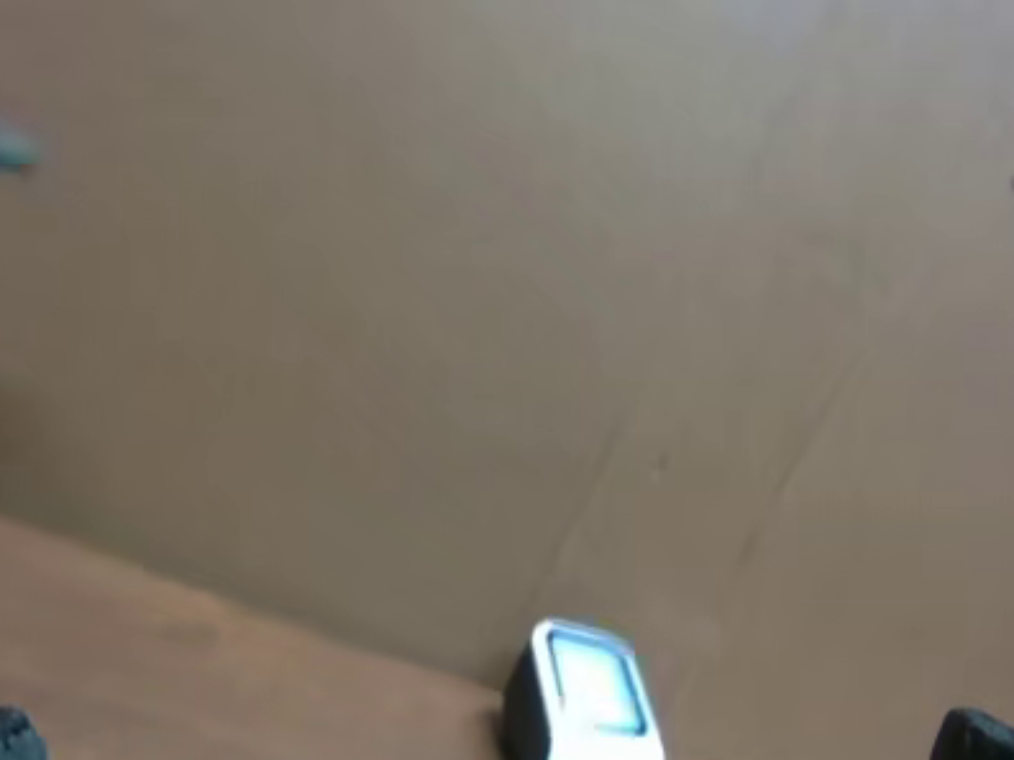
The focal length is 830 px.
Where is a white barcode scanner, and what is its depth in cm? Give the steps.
Pixel: (582, 743)
Edge pixels: (503, 714), (660, 738)
Span in pixels = √((660 − 503)² + (738 − 714)²) = 159 px
Actual span ≈ 11.3 cm
Distance from the camera = focal length × actual span / span in pixels = 830 × 11.3 / 159 = 59.0 cm
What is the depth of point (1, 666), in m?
0.476
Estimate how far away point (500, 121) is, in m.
0.594
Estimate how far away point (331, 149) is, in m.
0.598
